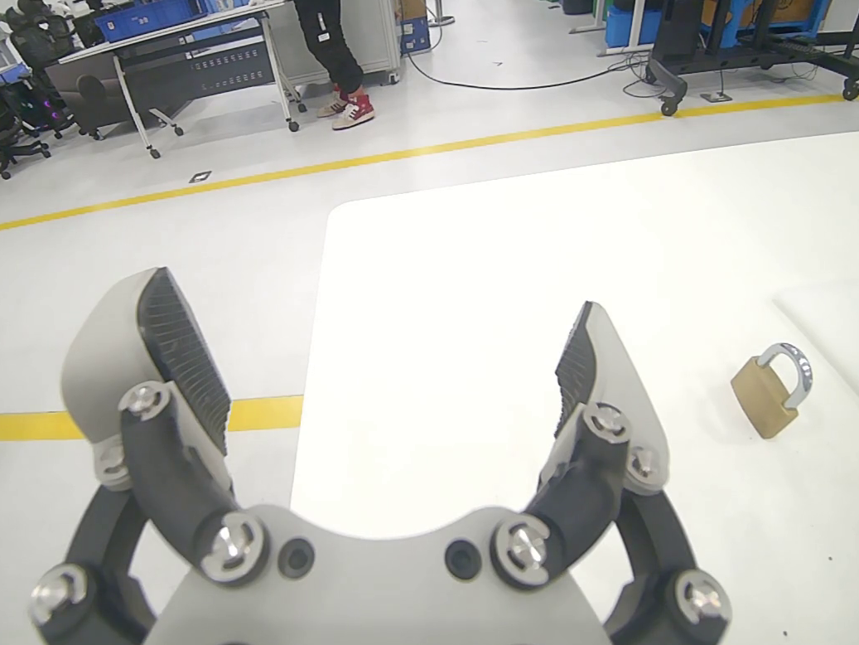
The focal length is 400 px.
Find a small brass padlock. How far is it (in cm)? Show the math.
Position in the image: (765, 394)
Opposite edges: (757, 356), (796, 418)
Apparent size = √((796 - 757)² + (418 - 356)²) = 73 px
Physical size ≈ 4.3 cm
Depth = focal length × physical size / apparent size = 400 × 4.3 / 73 = 23.6 cm
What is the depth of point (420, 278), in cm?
40.3
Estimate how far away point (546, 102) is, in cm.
233.6
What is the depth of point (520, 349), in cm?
32.8
